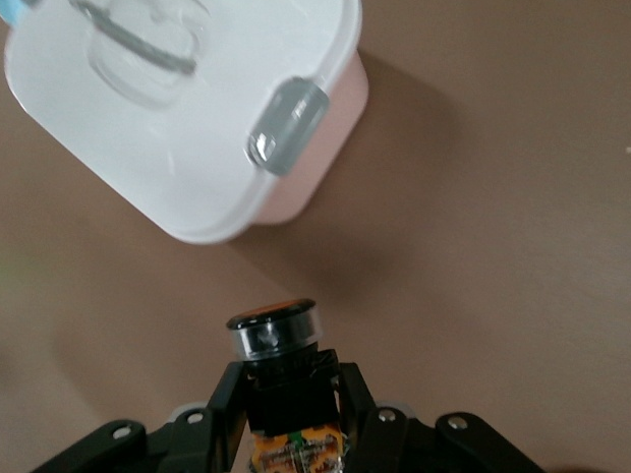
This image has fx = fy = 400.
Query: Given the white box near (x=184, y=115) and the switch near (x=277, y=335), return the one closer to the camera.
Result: The switch is closer to the camera.
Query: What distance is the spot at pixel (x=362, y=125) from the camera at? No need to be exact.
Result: The depth is 41cm.
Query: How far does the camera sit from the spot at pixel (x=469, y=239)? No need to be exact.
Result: 37cm from the camera.
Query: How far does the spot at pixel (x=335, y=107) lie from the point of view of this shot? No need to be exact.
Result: The depth is 32cm.
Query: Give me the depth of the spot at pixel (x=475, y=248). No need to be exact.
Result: 36cm.
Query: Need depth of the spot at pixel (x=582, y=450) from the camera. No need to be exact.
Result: 33cm or so.
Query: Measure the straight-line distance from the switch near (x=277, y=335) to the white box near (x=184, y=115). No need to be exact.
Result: Somewhere around 23cm.
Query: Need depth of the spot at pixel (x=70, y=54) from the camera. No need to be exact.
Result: 35cm, roughly.
